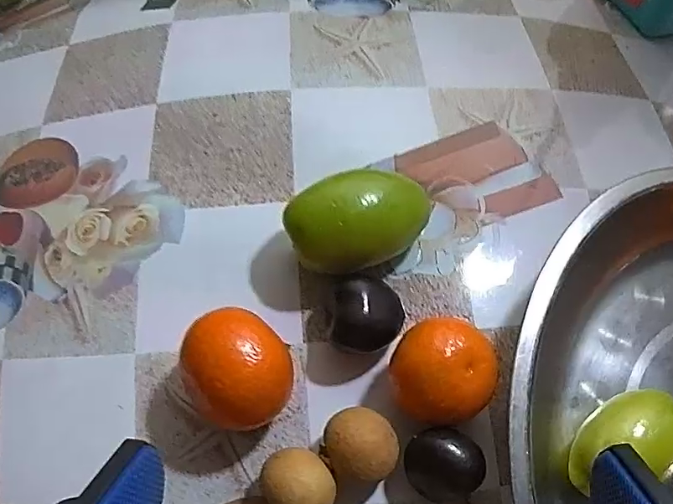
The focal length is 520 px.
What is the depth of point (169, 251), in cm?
20.1
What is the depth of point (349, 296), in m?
0.177
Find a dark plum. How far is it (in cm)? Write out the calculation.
Position in the image: (444, 462)
Edge pixels: (402, 465), (485, 465)
Apparent span = 485 - 402 = 83 px
True span ≈ 2.7 cm
Distance = focal length × true span / apparent span = 520 × 2.7 / 83 = 16.9 cm
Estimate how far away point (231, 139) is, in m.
0.221
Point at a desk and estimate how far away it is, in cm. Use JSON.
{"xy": [230, 81], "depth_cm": 23.2}
